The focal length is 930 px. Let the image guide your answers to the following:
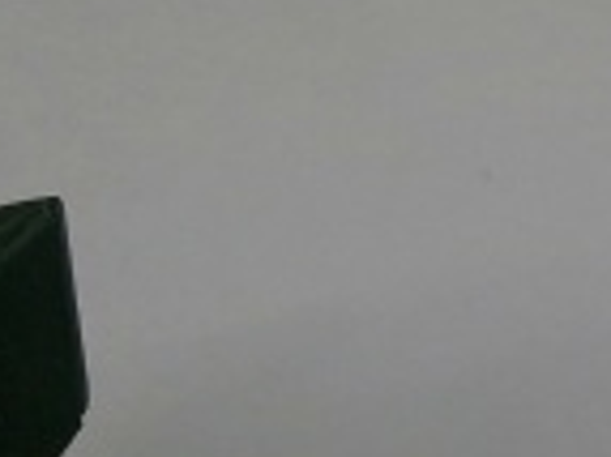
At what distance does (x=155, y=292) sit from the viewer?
0.184 metres

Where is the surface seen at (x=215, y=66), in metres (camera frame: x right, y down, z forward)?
(-0.020, -0.038, 0.225)

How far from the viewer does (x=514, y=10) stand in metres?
0.243

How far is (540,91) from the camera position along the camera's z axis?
0.223 meters

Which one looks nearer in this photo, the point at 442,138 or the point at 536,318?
the point at 536,318

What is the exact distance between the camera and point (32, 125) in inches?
8.29

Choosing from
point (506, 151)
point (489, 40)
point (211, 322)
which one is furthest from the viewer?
point (489, 40)

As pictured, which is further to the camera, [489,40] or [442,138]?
[489,40]

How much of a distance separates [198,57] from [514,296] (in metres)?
0.096

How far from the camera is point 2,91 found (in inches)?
8.55

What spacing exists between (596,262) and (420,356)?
1.78 inches

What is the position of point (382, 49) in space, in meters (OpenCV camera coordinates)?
(0.020, -0.045, 0.231)

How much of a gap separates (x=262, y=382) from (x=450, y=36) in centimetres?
10.9

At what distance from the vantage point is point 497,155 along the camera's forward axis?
208 mm

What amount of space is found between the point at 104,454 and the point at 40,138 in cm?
7.6

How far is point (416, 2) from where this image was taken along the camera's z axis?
0.797 feet

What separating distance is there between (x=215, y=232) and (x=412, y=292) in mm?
41

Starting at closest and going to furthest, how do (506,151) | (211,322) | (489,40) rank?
(211,322) < (506,151) < (489,40)

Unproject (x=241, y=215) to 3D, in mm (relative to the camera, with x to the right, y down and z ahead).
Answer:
(-12, -3, 196)

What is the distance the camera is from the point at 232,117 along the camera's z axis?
21.4cm

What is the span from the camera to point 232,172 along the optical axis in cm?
20.3

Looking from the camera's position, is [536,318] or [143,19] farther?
[143,19]
